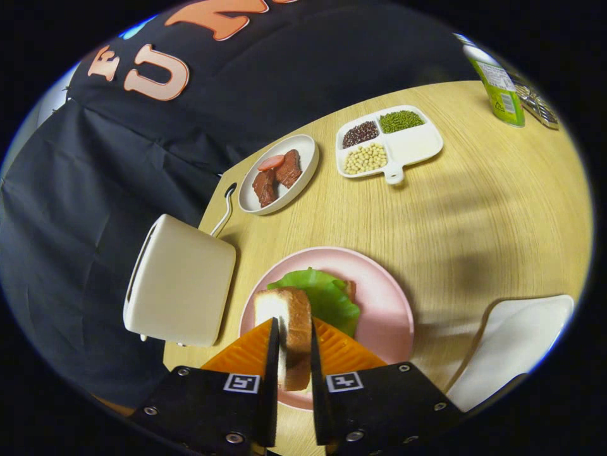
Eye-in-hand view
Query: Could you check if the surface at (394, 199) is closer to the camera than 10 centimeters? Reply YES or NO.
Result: NO.
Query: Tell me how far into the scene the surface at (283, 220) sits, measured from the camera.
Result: 34.2 centimeters.
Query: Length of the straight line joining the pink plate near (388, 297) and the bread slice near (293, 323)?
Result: 9.1 centimeters.
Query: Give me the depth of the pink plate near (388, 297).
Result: 16.1 centimeters.
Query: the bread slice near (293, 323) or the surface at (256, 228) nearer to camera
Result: The bread slice near (293, 323).
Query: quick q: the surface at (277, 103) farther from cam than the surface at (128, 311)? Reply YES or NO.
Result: YES.
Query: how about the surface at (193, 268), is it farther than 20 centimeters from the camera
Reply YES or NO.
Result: YES.
